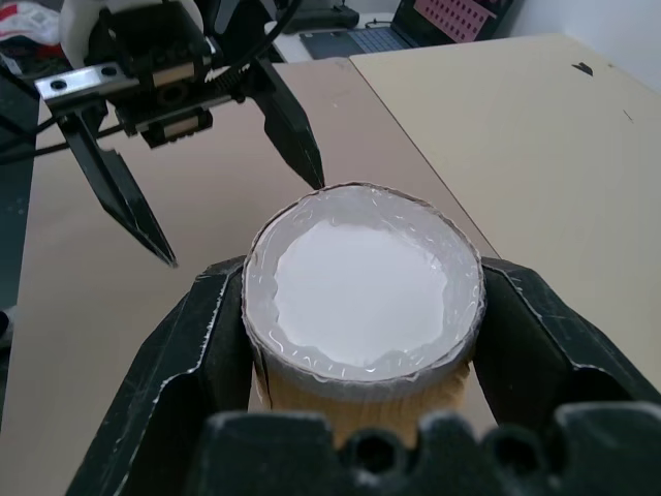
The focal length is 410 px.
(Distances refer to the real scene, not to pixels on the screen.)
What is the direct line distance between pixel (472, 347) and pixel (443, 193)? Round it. Just about 15 inches.
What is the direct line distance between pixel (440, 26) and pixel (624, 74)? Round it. Just about 17 inches.
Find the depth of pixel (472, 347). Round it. Approximately 3 inches.
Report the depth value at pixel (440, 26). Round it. About 38 inches from the camera.
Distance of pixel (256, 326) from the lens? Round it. About 3 inches.
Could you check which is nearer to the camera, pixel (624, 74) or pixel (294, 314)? Pixel (294, 314) sits closer.
